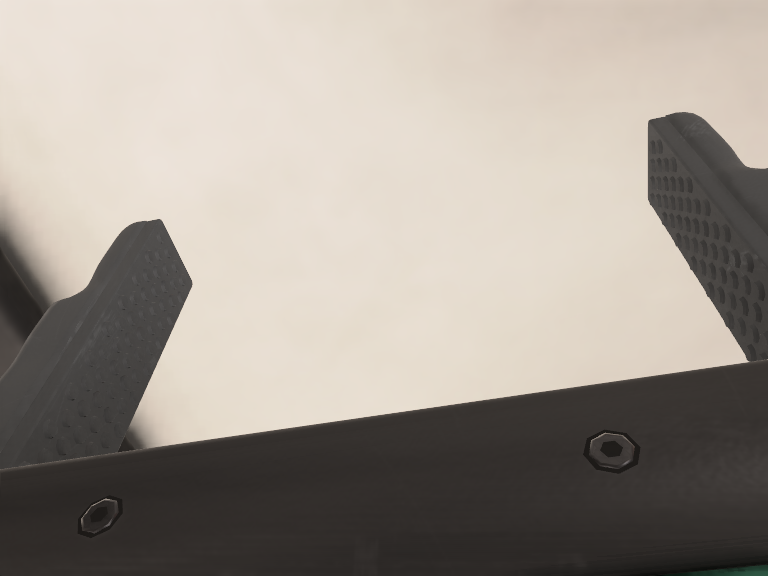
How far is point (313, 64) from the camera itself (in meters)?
0.228

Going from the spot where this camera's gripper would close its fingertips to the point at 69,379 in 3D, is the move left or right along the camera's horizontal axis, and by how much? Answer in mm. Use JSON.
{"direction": "left", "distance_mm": 58}

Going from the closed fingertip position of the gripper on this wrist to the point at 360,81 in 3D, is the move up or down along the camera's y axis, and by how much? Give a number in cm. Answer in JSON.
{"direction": "up", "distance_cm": 5.5}

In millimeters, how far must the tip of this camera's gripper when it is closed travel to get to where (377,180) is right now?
106

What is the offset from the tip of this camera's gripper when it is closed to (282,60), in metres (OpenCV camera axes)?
(-0.039, -0.061, 0.076)

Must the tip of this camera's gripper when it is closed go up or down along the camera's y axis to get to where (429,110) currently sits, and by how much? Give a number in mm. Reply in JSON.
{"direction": "up", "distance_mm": 46}

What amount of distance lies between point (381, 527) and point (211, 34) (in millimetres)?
207

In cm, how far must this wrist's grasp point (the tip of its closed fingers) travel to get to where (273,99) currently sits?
10.8

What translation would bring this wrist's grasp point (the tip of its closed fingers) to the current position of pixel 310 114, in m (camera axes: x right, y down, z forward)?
(-0.031, -0.045, 0.088)

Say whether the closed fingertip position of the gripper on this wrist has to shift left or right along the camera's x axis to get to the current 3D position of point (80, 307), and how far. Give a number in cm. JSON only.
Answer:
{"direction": "left", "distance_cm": 6.3}

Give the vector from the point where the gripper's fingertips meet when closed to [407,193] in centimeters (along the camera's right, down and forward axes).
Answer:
(0.6, -1.9, 10.6)

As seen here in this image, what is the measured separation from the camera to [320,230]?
26.9 cm

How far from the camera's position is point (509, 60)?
22.6 centimetres

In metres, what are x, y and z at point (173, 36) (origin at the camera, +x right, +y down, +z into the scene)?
(-0.072, -0.087, 0.224)

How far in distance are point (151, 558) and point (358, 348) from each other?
24.7 cm

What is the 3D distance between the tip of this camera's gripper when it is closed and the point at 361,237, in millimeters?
120

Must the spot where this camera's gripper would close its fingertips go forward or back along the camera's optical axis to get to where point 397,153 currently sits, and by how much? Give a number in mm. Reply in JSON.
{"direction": "forward", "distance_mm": 96}

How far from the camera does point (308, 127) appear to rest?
0.242 meters

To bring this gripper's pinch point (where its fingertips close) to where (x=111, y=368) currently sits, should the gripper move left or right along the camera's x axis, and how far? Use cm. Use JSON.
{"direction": "left", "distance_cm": 5.5}

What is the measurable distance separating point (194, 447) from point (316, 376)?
0.250 meters
